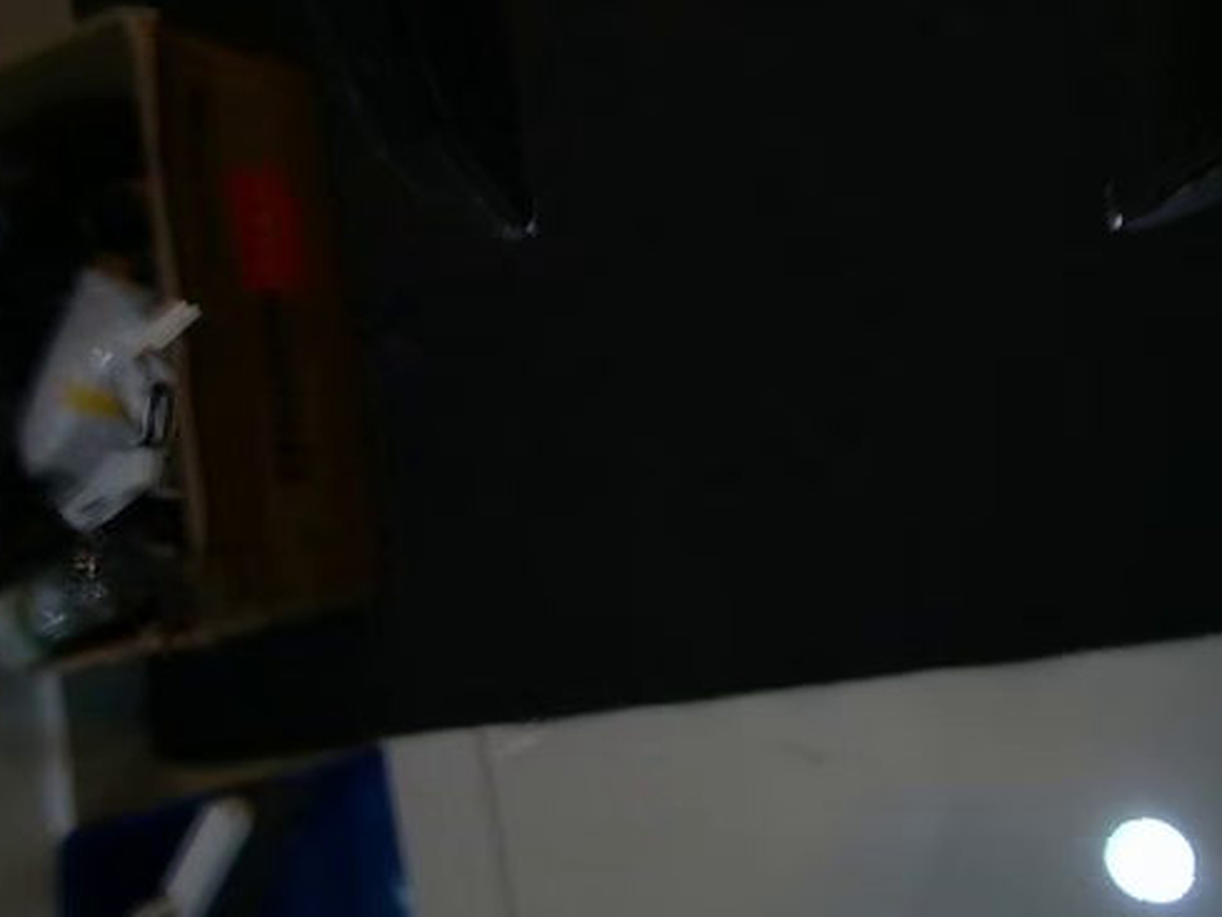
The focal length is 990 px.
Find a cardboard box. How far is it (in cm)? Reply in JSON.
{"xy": [283, 530], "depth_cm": 55.4}
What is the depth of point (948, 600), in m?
0.52
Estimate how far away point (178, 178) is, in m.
0.54
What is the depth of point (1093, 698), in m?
0.50
